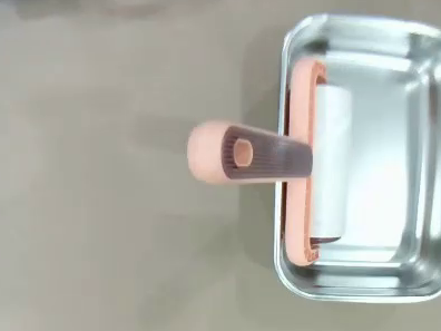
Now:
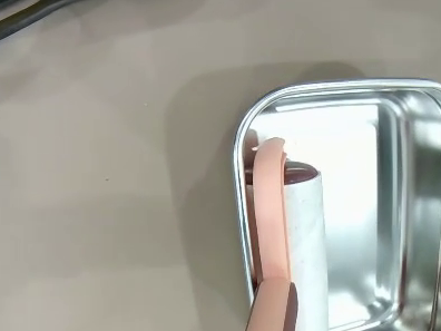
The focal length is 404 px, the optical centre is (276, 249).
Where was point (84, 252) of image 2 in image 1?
[163, 136]
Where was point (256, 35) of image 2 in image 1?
[320, 8]
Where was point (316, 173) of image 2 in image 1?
[345, 87]
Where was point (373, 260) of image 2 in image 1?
[398, 202]
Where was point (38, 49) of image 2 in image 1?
out of view
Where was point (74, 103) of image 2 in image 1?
[185, 31]
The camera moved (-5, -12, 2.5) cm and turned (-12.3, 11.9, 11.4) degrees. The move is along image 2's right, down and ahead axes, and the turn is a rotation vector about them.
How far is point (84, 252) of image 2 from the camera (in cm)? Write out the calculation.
Match in image 1: (163, 136)
Lens distortion: too large to triangulate
Estimated depth ≈ 21.7 cm
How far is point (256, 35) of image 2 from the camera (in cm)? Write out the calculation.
Match in image 1: (320, 8)
Lens distortion: too large to triangulate
Estimated depth ≈ 20.0 cm
